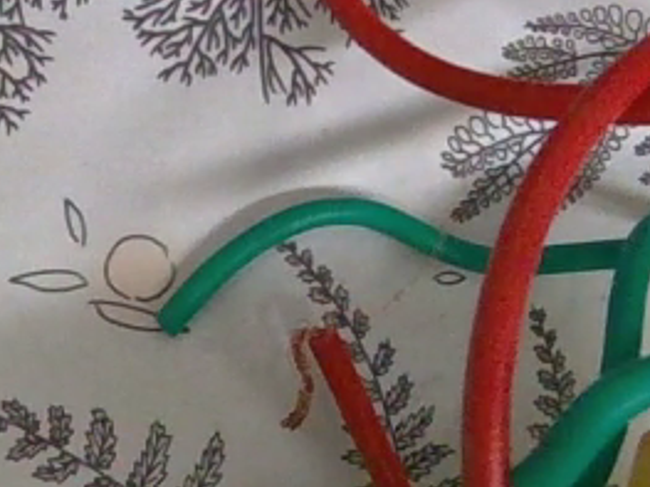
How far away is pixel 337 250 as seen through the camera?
0.349ft

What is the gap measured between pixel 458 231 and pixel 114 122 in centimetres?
3.9

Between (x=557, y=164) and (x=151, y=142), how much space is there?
4.3 centimetres

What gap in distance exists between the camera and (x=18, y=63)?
0.329 ft

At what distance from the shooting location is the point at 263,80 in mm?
106

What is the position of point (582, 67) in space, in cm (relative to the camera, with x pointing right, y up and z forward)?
(2.9, 2.0, 11.4)

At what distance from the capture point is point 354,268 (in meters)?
0.107

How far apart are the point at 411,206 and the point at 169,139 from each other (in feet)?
0.090

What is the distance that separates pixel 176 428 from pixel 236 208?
0.024m

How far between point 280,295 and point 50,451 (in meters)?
0.029

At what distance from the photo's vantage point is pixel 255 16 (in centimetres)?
10.7

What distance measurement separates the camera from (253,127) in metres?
0.105

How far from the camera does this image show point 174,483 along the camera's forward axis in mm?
101

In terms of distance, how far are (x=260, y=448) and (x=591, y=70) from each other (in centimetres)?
5.7

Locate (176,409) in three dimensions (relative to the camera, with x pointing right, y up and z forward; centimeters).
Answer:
(-1.6, -1.7, 10.1)

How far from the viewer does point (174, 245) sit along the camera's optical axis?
0.103 meters

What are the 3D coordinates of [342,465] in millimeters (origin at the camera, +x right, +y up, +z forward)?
(1, -23, 105)

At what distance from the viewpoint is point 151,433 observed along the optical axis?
0.330 feet
